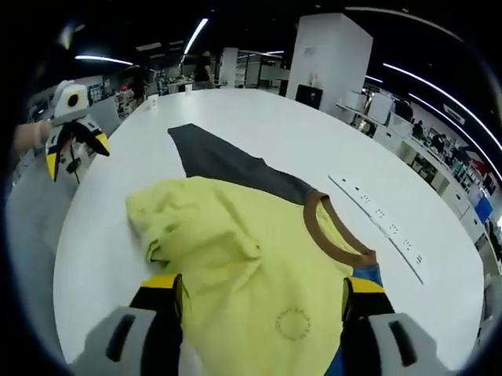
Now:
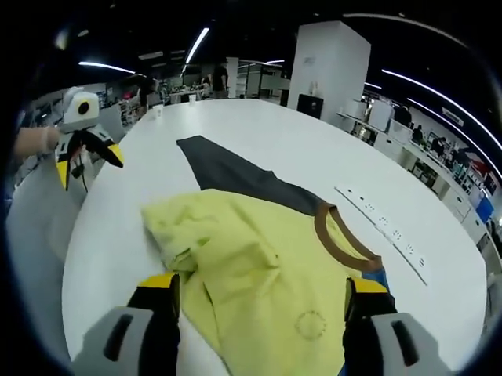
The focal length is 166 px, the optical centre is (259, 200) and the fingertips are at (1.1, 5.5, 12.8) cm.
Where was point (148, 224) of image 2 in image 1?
[129, 212]
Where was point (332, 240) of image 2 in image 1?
[323, 231]
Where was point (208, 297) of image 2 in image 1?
[184, 289]
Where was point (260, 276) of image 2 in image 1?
[237, 268]
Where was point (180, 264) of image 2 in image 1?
[154, 253]
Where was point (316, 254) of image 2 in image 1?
[304, 247]
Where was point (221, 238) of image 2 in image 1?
[195, 227]
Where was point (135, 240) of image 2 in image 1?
[121, 232]
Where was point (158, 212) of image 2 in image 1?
[140, 200]
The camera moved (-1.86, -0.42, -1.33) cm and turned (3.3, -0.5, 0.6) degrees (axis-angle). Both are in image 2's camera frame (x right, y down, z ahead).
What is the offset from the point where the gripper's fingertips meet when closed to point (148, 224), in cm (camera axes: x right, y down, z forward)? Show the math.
Match in image 1: (129, 212)
Lens distortion: too large to triangulate
Estimated depth ≈ 18.6 cm
Right of the camera ≈ -15.0 cm
Down from the camera ≈ 3.2 cm
Offset = (right, down, depth) - fingertips = (-15.0, 3.2, 18.6) - (1.1, 5.5, 12.8) = (-16.1, -2.3, 5.8) cm
Between the fingers? no
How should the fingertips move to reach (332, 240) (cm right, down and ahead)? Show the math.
Match in image 1: (323, 231)
Lens distortion: small
With the camera's turn undone = (323, 231) rotated by (-3.3, 0.5, -0.6) degrees = (326, 240)
Parallax in x = 326 - 332 = -6 px, too small to triangulate
Estimated depth ≈ 21.8 cm
Right of the camera ≈ 10.5 cm
Down from the camera ≈ 5.7 cm
Offset = (right, down, depth) - fingertips = (10.5, 5.7, 21.8) - (1.1, 5.5, 12.8) = (9.4, 0.2, 9.0) cm
Between the fingers? no
